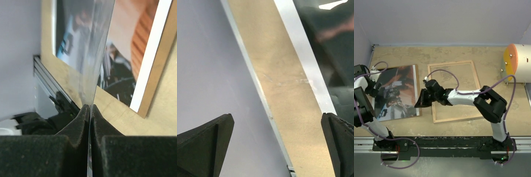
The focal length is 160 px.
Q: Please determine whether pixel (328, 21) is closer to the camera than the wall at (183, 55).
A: yes
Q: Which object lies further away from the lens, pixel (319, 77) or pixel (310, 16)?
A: pixel (319, 77)
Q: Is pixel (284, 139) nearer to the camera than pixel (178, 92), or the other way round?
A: pixel (178, 92)
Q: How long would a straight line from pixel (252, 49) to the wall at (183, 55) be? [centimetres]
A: 7.5
